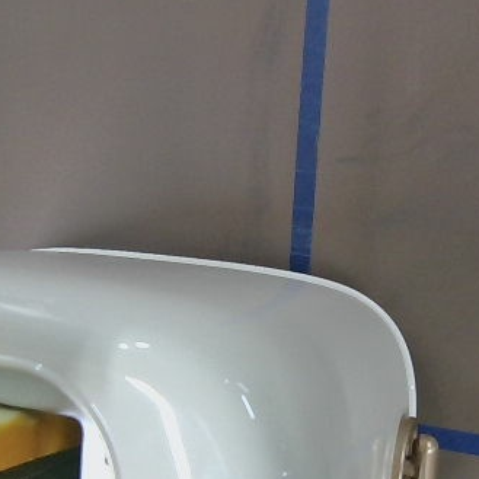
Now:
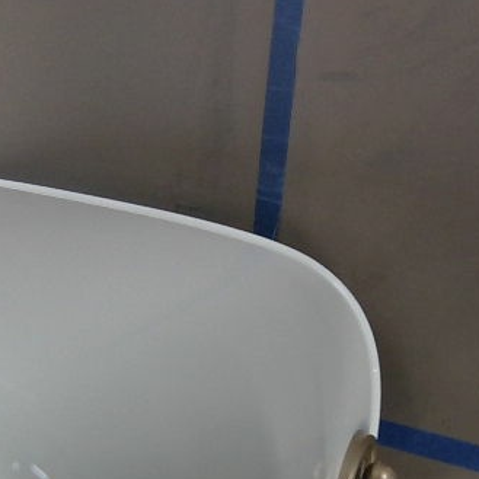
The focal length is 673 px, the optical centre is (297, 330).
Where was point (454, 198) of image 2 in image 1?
[444, 244]
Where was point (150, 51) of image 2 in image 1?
[202, 148]
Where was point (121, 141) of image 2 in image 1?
[179, 217]
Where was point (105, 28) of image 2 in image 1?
[166, 132]
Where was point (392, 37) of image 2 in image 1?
[389, 130]
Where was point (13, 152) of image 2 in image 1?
[88, 230]
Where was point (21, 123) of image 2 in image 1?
[95, 207]
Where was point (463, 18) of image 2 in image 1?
[440, 114]
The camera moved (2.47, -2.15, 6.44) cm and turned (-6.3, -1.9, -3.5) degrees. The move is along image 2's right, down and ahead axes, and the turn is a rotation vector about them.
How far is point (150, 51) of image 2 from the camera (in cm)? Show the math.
Same point in image 1: (202, 148)
Lens distortion: small
Without the rotation = (202, 148) rotated by (6.3, 1.9, 3.5) degrees = (236, 62)
Disparity in x = 236 - 150 = 86 px
Pixels from centre = 236 - 297 = -61 px
Depth = (focal length * move right - pixels from centre * move ahead) / disparity = (673 * 2.47 - (-61) * 6.44) / 86 = (1662.31 - (-392.84)) / 86 = 2055.15 / 86 = 23.9 cm
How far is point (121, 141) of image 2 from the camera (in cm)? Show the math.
Same point in image 1: (179, 217)
Lens distortion: small
Without the rotation = (179, 217) rotated by (6.3, 1.9, 3.5) degrees = (209, 133)
Disparity in x = 209 - 121 = 88 px
Pixels from centre = 209 - 297 = -88 px
Depth = (focal length * move right - pixels from centre * move ahead) / disparity = (673 * 2.47 - (-88) * 6.44) / 88 = (1662.31 - (-566.72)) / 88 = 2229.03 / 88 = 25.3 cm
